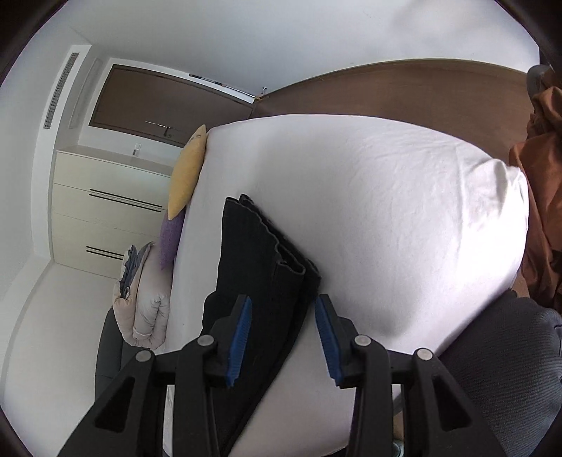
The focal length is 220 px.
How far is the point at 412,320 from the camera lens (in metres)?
0.10

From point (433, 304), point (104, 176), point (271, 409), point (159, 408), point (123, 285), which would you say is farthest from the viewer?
point (104, 176)

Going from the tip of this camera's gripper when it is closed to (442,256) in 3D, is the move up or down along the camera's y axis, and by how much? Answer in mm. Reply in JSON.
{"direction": "up", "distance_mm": 31}

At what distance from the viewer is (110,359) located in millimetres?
1541

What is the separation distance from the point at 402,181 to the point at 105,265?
4.01 m

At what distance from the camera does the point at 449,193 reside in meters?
0.10

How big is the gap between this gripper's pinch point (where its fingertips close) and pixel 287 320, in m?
0.04

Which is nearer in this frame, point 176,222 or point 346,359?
point 346,359

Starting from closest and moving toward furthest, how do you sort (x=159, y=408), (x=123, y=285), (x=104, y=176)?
(x=159, y=408), (x=123, y=285), (x=104, y=176)

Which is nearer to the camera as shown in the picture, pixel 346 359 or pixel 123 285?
pixel 346 359

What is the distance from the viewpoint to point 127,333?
122.6 centimetres

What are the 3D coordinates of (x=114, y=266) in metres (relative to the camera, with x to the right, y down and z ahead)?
(-2.804, 0.336, 2.833)

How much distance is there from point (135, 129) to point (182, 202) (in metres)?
2.73

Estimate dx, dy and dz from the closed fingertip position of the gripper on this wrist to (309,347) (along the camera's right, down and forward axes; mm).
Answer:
(18, 42, 28)

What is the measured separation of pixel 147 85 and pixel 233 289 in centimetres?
385.5

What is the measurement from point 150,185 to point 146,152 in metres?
0.60

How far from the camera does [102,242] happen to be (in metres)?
2.60

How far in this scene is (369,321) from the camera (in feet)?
0.41

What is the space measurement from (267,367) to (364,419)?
14.9cm

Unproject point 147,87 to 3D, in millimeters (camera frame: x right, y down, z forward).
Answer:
(-2144, -2491, 2259)

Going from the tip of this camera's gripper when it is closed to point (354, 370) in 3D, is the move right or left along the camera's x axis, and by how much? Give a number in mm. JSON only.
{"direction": "right", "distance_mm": 24}

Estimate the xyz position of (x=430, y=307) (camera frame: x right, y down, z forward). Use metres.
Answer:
(0.081, 0.033, 0.099)

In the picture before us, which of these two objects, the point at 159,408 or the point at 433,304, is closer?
the point at 159,408

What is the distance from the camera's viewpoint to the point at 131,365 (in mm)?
59

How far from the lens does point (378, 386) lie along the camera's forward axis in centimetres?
5.5

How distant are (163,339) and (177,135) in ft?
9.80

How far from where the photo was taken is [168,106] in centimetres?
257.6
